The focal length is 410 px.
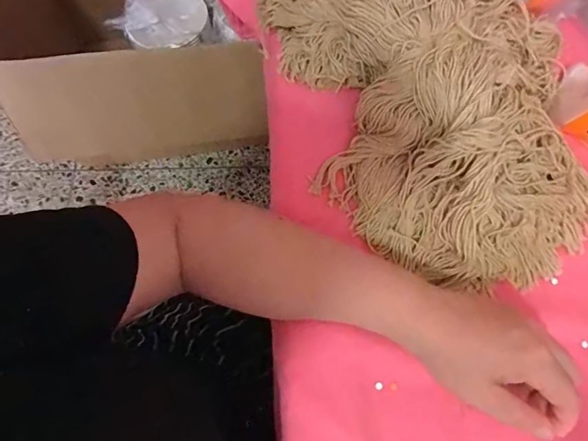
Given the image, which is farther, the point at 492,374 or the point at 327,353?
the point at 327,353

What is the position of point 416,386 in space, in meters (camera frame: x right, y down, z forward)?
(0.097, 0.131, 0.323)

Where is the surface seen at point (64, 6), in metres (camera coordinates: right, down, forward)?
(-0.713, -0.667, 1.257)

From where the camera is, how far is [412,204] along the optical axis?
34.1 cm

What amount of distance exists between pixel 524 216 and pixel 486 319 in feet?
0.36

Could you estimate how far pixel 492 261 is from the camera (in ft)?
1.12

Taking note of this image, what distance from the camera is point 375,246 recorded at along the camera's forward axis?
0.36 meters

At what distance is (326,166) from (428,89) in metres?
0.11

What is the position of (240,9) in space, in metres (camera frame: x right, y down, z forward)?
(-0.069, -0.272, 0.517)

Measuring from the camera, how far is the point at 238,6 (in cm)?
51.3

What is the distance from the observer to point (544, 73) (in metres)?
0.38

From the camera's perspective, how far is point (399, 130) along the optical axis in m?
0.35

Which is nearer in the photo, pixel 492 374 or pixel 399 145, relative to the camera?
pixel 492 374

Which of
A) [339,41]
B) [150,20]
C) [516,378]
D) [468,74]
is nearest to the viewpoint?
[516,378]

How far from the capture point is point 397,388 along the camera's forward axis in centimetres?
32.2

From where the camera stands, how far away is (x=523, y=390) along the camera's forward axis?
301mm

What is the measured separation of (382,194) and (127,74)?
0.66m

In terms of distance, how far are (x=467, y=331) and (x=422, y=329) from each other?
0.03 metres

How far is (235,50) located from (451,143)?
64.0 centimetres

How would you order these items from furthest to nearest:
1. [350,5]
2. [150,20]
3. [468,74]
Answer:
[150,20] > [350,5] > [468,74]

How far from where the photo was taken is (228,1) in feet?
1.66

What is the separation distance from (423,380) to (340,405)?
6.9cm

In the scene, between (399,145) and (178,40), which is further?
(178,40)
